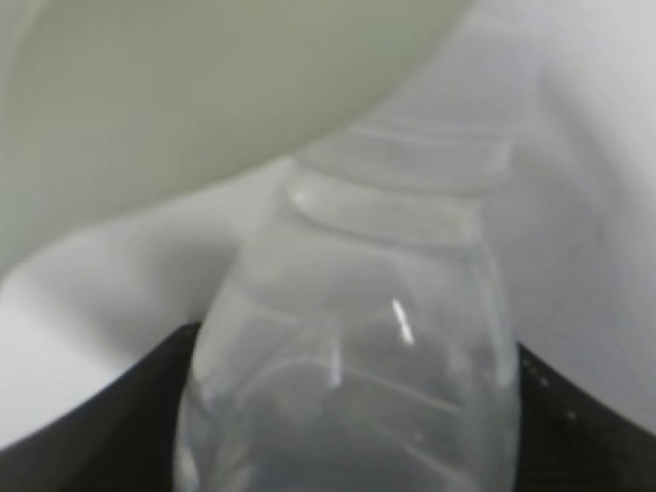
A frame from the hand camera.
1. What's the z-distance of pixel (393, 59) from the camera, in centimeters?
9.5 cm
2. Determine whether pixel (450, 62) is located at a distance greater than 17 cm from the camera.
nope
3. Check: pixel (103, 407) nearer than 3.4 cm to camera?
nope
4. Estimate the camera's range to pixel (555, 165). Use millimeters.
105 mm
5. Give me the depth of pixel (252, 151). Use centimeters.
10.3 cm
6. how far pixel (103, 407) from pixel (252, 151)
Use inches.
2.1 in
